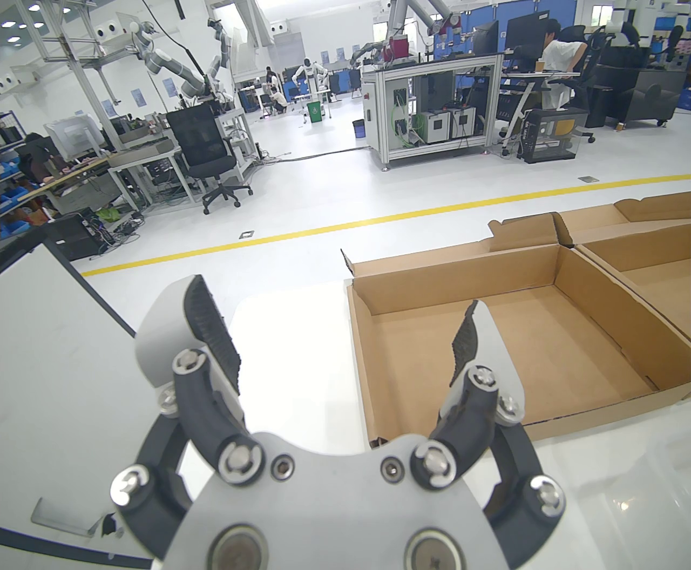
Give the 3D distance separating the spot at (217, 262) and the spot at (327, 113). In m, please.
5.04m

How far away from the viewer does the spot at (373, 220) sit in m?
2.12m

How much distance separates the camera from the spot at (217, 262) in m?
2.03m

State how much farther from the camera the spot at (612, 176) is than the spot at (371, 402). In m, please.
1.84m

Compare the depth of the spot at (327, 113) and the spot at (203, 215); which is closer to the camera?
The spot at (203, 215)

